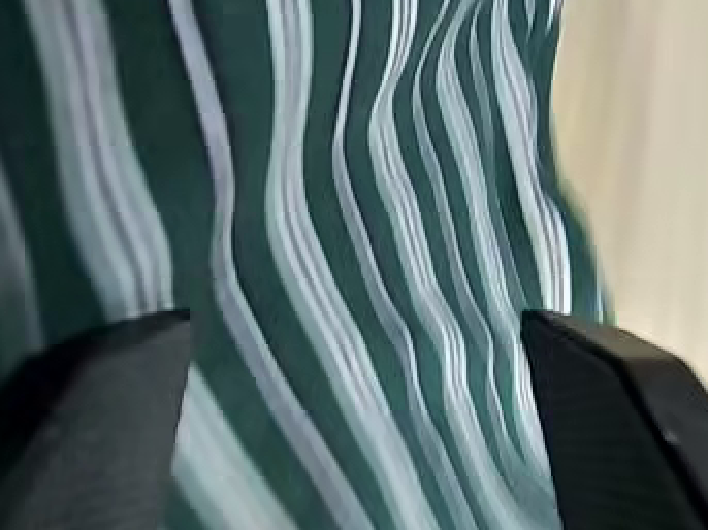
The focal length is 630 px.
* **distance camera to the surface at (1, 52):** 7.9 centimeters
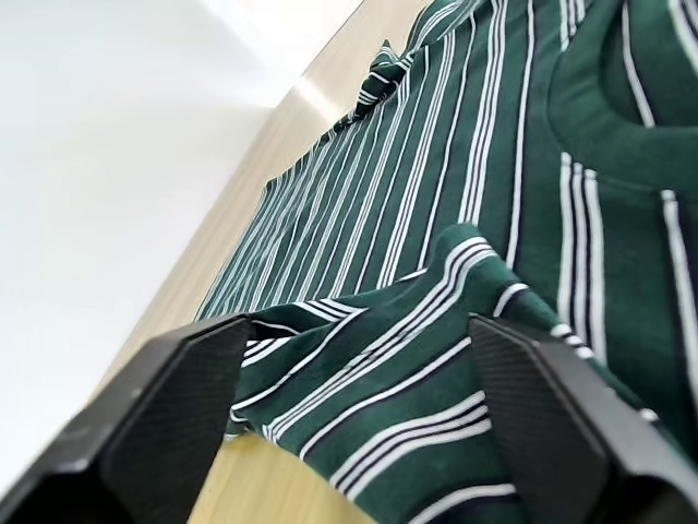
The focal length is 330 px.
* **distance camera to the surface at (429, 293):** 12.0 centimeters
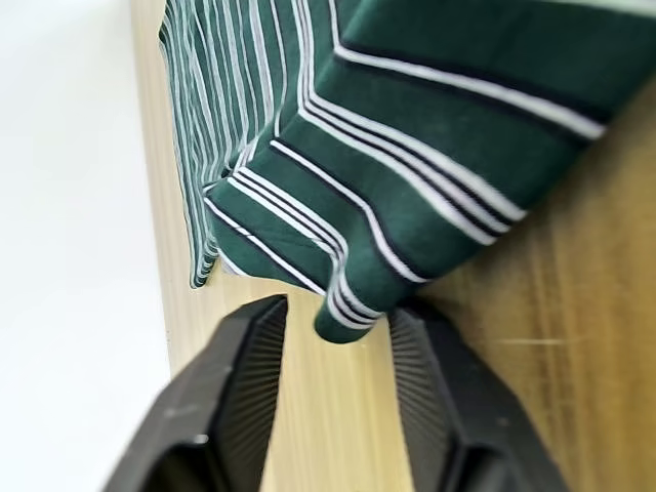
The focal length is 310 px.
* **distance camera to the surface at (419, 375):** 6.8 centimeters
